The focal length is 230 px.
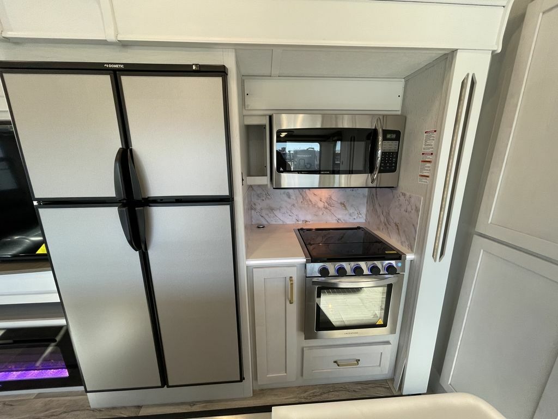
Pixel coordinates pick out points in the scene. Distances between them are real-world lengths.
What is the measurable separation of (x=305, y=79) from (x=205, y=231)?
3.61ft

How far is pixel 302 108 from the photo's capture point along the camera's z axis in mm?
1450

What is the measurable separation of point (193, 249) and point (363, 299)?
1.05 m

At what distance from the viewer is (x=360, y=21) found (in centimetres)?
97

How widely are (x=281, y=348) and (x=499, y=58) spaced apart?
2.02m

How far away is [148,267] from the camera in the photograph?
1172 mm

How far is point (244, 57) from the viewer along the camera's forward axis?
1.12m

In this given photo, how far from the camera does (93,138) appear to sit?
1.02 meters

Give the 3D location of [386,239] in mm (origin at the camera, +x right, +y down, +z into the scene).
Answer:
(746, 211, 1568)

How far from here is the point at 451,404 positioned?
535mm

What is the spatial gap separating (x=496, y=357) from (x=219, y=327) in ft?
4.75

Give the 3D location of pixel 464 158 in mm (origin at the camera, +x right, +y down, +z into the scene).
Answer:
(934, -257, 1137)

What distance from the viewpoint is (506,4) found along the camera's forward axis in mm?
973

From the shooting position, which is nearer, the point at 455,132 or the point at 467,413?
the point at 467,413

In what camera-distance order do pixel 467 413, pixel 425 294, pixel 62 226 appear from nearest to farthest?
pixel 467 413 → pixel 62 226 → pixel 425 294

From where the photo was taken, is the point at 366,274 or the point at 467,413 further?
the point at 366,274

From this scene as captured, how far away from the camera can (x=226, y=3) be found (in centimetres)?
93

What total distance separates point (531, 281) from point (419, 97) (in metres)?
1.05

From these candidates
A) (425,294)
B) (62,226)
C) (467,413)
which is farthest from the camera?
(425,294)

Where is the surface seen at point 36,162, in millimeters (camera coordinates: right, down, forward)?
(-1103, -215, 1025)

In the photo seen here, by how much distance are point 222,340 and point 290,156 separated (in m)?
1.16

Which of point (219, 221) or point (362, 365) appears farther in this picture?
point (362, 365)

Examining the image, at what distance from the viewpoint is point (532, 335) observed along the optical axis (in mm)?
982
